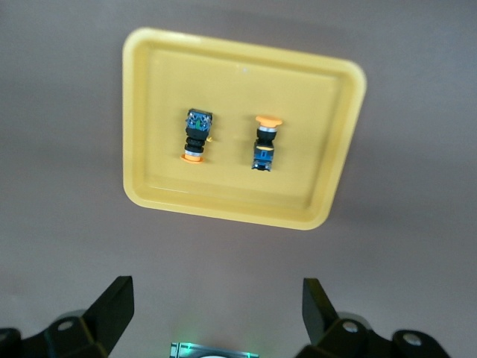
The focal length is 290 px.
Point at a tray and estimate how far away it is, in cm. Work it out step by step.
Pixel: (176, 72)
Edge pixels: (123, 114), (348, 148)
Size in pixels = √((348 − 123)² + (148 − 114)²) = 228 px
Real size ≈ 33.5 cm
Depth = focal length × real size / size in pixels = 290 × 33.5 / 228 = 42.6 cm
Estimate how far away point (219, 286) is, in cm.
56.5
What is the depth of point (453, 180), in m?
0.469
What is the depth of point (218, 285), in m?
0.564
